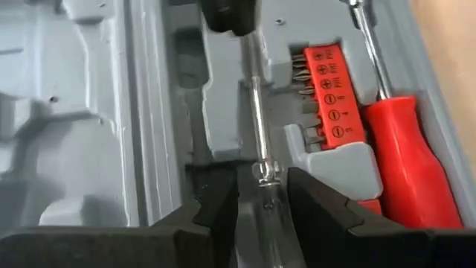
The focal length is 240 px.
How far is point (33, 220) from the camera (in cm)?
9.7
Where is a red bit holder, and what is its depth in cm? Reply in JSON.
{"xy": [332, 97], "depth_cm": 10.1}
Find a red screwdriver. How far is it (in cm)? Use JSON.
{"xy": [405, 155], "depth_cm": 9.3}
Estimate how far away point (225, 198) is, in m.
0.076
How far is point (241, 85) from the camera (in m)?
0.102
